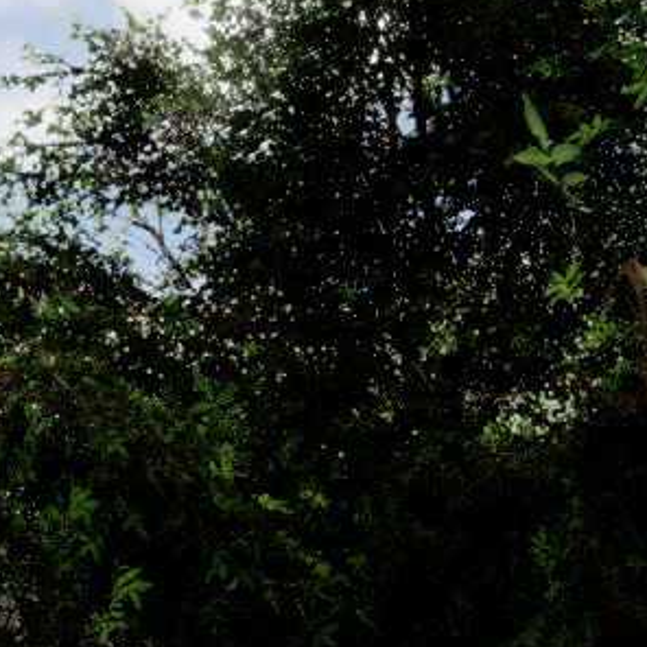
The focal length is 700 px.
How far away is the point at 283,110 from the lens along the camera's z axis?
4.20 metres

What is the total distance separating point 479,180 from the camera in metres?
4.76

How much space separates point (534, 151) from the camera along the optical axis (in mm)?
1265

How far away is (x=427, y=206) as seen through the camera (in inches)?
209

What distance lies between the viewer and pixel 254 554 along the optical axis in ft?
5.18
